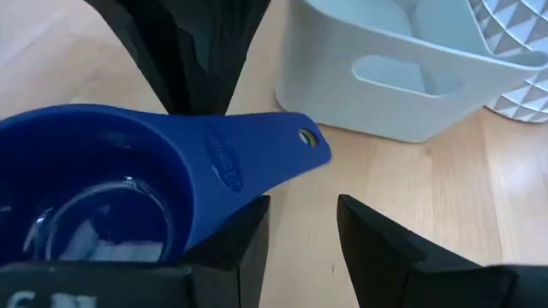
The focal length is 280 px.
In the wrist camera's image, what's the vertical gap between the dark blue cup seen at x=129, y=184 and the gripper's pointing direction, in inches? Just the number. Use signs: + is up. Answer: 0.2
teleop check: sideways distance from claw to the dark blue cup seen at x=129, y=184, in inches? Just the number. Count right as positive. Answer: -2.8
